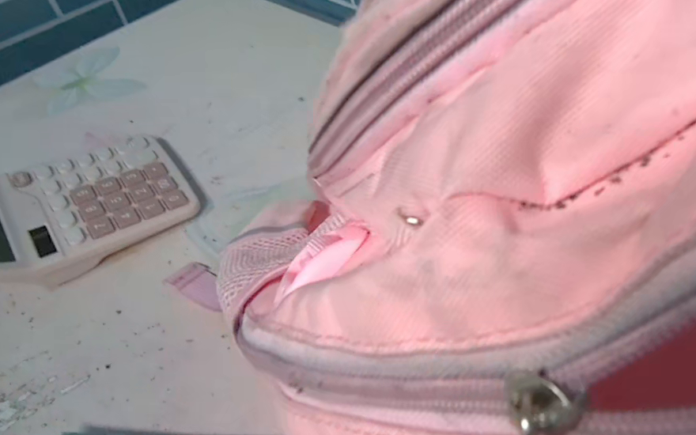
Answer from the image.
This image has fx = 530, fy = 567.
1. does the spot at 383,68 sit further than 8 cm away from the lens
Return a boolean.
True
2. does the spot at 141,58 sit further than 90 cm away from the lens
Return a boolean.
False
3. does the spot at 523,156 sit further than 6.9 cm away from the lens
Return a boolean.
True
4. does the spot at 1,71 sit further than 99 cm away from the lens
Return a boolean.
False
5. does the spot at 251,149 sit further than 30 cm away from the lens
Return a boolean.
True
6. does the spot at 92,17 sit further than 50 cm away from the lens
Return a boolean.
True
